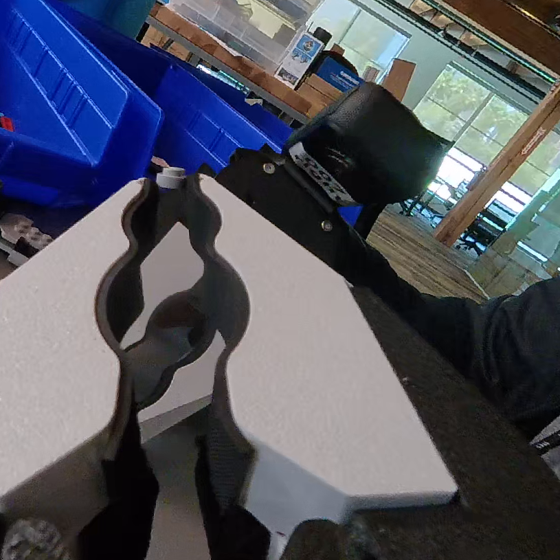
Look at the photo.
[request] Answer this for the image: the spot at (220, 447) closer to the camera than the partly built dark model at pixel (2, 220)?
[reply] Yes
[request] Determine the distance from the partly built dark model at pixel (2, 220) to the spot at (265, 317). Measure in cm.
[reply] 26.2 cm
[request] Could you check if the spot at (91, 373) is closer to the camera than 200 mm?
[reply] Yes
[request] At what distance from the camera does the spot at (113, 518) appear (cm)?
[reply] 21.0 cm
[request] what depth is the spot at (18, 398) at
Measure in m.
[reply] 0.072 m
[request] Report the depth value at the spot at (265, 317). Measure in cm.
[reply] 9.1 cm
